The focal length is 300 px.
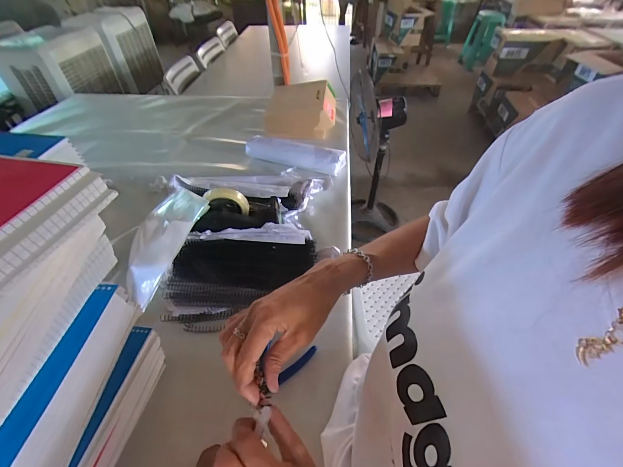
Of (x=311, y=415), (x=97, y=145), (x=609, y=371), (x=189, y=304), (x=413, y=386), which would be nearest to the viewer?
(x=609, y=371)

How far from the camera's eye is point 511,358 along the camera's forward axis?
17.7 centimetres

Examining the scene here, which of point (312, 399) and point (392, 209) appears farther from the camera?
point (392, 209)

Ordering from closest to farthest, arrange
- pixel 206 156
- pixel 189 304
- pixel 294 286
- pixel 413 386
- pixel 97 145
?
pixel 413 386 < pixel 294 286 < pixel 189 304 < pixel 206 156 < pixel 97 145

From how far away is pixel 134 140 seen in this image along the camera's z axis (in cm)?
98.8

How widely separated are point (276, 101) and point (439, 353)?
862mm

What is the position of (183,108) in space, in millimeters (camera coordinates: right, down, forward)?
(-485, -473, 1135)

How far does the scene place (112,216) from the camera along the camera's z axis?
737 mm

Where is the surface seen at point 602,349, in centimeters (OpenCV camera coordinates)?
(13.6, 5.4, 13.9)

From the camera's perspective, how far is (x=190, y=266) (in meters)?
0.594

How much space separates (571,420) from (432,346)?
0.286ft

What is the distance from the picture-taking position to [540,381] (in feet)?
0.527

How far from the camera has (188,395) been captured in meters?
0.450

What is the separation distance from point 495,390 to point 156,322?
51.5 centimetres

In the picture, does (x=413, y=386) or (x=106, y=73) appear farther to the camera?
(x=106, y=73)

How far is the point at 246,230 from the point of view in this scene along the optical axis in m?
0.618

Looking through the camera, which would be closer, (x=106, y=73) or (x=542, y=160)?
(x=542, y=160)

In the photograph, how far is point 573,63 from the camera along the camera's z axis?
66.79 inches

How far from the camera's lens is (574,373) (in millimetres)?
148

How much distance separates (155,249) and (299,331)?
0.435 metres

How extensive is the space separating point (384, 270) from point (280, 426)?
203mm

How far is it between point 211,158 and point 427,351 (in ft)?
2.662

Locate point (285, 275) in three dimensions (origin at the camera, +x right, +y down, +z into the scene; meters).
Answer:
(-0.052, 0.084, 0.598)
